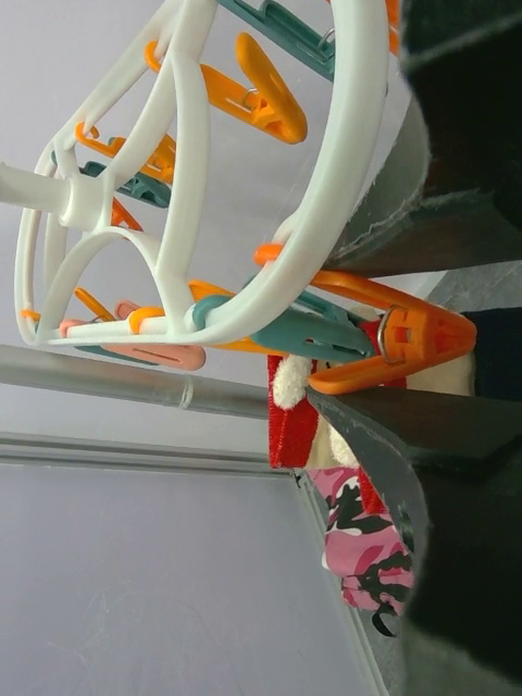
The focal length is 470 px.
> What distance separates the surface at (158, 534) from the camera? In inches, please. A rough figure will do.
About 27 in
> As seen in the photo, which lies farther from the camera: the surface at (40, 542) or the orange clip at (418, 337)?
The surface at (40, 542)
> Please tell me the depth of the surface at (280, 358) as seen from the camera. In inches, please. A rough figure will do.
About 8 in
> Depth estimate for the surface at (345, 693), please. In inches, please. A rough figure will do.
About 25 in
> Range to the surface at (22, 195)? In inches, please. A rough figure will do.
About 7 in
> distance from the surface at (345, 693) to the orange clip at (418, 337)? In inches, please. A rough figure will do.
About 27 in
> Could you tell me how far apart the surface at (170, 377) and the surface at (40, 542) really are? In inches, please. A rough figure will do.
About 17 in
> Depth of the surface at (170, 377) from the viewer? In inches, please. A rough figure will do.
About 11 in
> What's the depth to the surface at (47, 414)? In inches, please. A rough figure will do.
About 25 in
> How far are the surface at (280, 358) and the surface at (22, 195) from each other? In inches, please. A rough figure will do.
About 5 in
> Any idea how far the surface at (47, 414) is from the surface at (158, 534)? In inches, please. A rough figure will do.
About 9 in
